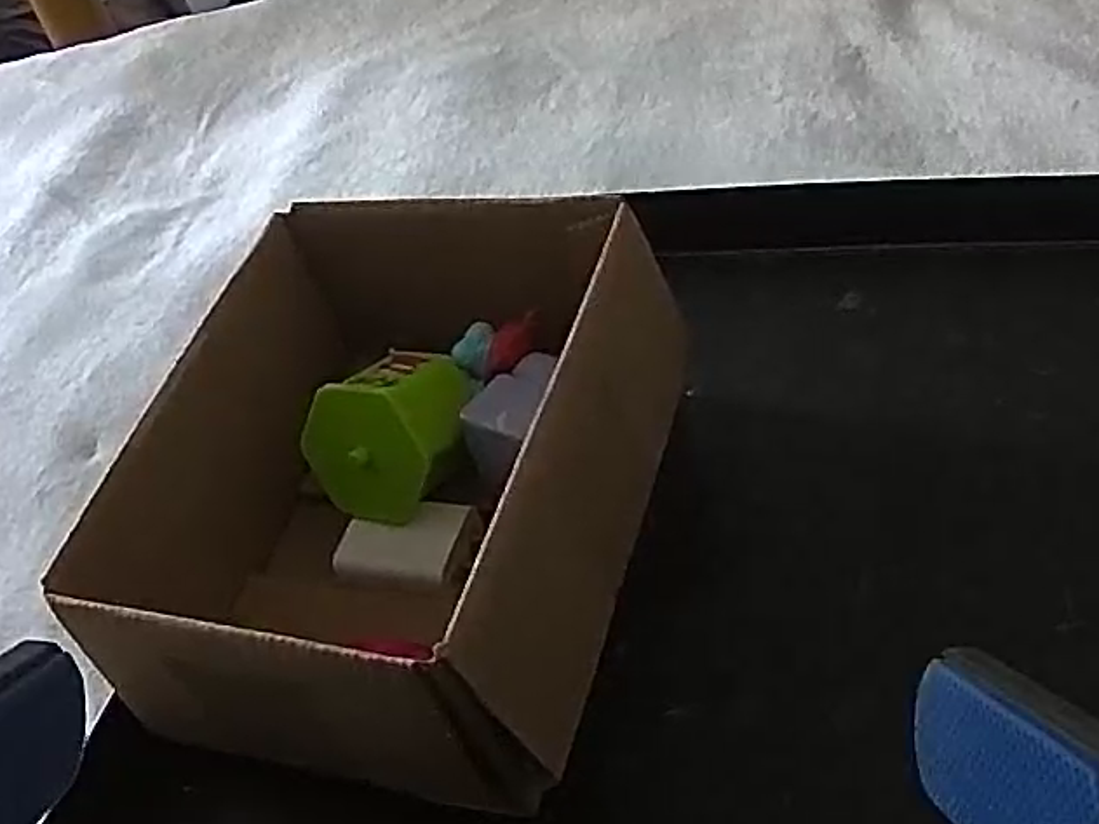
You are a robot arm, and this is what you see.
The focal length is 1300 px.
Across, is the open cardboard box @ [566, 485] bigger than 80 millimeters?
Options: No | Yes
Yes
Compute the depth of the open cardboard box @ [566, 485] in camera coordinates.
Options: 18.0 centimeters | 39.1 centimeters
39.1 centimeters
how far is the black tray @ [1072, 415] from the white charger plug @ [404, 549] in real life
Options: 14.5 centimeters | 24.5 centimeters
24.5 centimeters
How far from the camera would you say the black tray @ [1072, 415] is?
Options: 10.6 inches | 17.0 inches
17.0 inches
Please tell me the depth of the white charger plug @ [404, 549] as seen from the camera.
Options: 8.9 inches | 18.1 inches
18.1 inches
